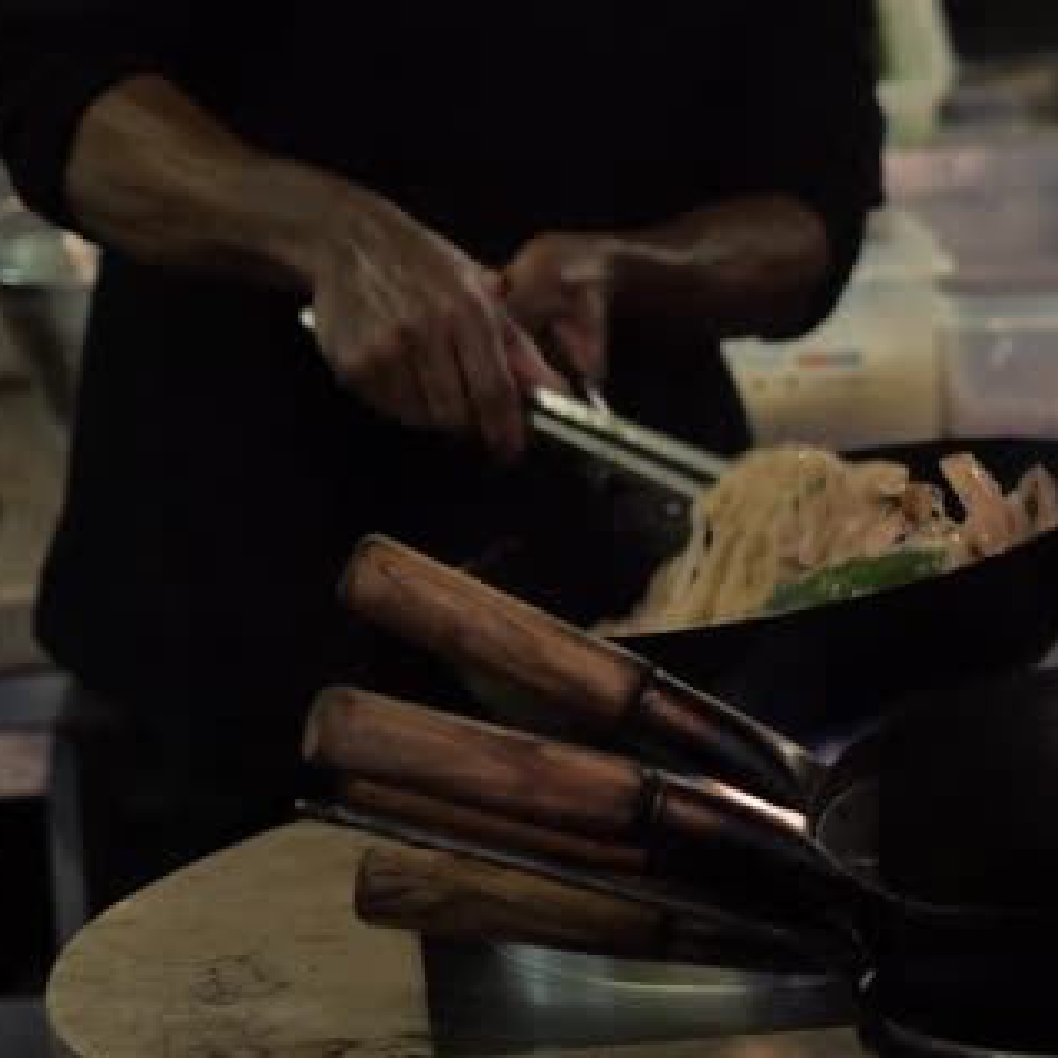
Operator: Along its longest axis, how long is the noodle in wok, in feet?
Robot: about 0.8 feet
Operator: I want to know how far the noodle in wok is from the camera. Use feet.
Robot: about 7.2 feet
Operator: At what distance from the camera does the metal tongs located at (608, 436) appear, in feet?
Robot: about 8.1 feet
